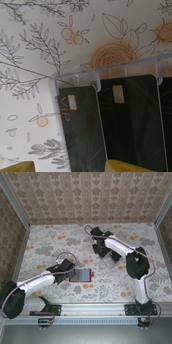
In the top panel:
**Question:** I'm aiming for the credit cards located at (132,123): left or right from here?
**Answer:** Right, no doubt.

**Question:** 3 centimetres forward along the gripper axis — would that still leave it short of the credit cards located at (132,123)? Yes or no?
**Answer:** no

